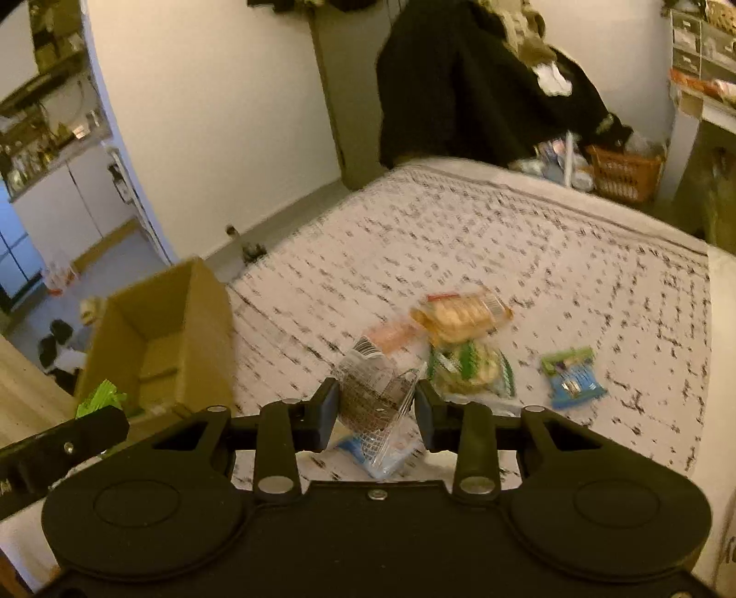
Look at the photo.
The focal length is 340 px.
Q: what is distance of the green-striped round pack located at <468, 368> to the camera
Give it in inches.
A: approx. 11.4 inches
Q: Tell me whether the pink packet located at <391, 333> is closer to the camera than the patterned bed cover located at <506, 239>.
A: yes
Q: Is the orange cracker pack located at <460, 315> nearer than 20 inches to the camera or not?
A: yes
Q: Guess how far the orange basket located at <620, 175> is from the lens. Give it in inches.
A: approx. 18.1 inches
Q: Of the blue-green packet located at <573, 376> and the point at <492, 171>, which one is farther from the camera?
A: the point at <492, 171>
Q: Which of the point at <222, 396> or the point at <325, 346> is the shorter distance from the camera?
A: the point at <222, 396>
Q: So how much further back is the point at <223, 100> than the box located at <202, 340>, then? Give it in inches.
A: approx. 31.5 inches
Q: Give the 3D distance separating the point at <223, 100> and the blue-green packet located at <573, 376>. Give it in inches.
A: approx. 56.6 inches
